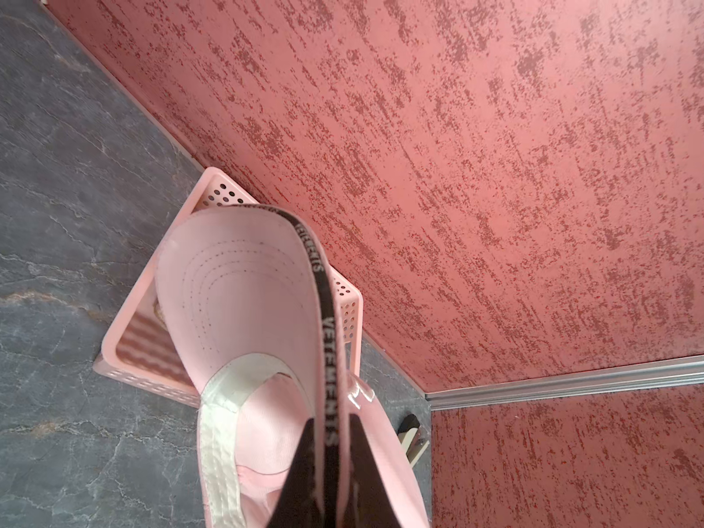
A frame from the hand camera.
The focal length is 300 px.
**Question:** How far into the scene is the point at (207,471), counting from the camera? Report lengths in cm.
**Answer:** The depth is 16.4 cm.

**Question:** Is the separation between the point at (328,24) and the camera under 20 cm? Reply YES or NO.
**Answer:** NO

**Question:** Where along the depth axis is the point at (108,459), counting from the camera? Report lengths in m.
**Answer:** The camera is 0.269 m from the point at (108,459).

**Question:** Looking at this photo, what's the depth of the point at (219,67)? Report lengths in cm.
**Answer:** Depth: 38.8 cm.

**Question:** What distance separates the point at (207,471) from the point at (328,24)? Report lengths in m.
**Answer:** Estimated: 0.412 m.

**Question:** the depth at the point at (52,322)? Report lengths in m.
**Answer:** About 0.265 m from the camera.

